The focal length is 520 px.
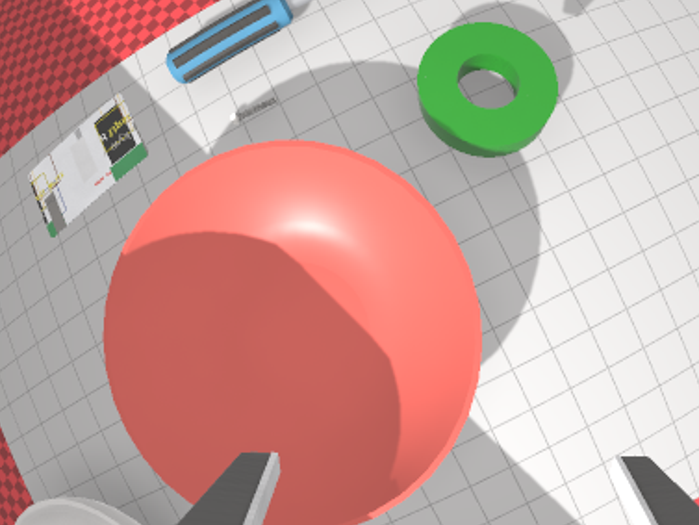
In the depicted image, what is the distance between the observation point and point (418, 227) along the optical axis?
0.229 metres

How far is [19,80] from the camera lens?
1.048 feet

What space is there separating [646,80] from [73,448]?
409 millimetres

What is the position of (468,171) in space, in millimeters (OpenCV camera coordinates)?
(61, -48, 262)

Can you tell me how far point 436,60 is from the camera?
251 mm

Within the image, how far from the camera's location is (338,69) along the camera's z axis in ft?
0.914

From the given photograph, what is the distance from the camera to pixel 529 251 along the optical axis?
0.829 ft

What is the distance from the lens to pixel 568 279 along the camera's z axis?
248 mm

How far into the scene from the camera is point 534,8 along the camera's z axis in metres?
0.266

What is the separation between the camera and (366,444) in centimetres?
24.0

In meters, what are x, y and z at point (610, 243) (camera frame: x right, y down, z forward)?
(0.135, -0.012, 0.246)

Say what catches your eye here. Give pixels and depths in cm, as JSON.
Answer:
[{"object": "card", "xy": [88, 164], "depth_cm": 29.7}, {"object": "screwdriver", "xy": [247, 26], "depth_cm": 26.8}, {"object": "bowl", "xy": [293, 332], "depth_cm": 26.2}, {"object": "bolt", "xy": [253, 110], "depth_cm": 27.9}]
